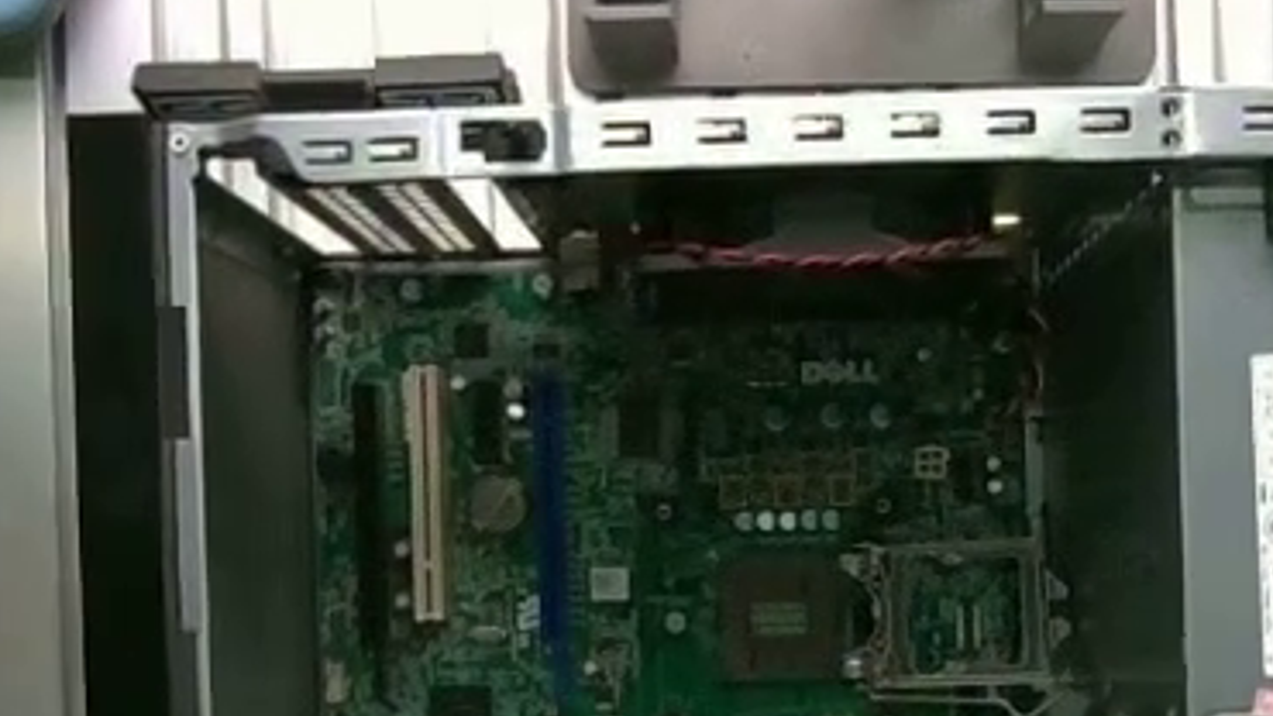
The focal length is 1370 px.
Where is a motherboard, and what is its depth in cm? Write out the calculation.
Pixel: (665, 528)
Endpoints: (322, 621), (1048, 607)
Span in pixels = √((1048 − 322)² + (621 − 607)²) = 726 px
Physical span ≈ 24.5 cm
Distance = focal length × physical span / span in pixels = 1370 × 24.5 / 726 = 46.2 cm
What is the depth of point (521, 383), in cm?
45.3
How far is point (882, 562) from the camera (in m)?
0.460
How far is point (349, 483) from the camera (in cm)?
46.2
